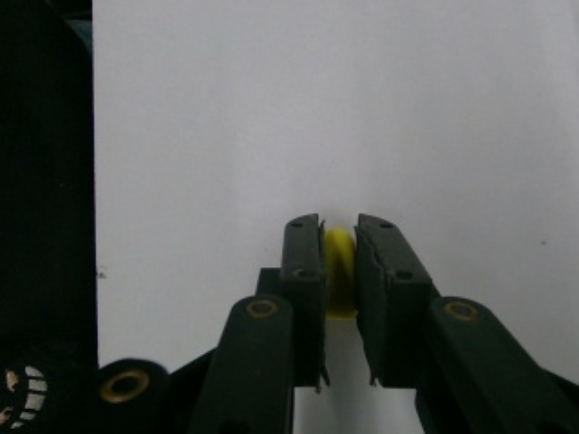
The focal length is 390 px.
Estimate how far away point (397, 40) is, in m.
0.127
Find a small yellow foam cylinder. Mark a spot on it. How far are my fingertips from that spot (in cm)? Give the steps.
Where the fingertips would meet: at (329, 239), depth ≈ 11.2 cm
Small yellow foam cylinder: at (339, 241), depth ≈ 9.6 cm
Forward = object depth − fingertip depth = 9.6 − 11.2 = -1.6 cm
Right of the fingertips ≈ 0.1 cm
Down from the fingertips ≈ -0.1 cm
Total distance = √(forward² + right² + down²) = √((-1.6)² + 0.1² + (-0.1)²) = 1.6 cm
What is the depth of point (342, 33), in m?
0.129
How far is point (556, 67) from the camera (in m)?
0.123
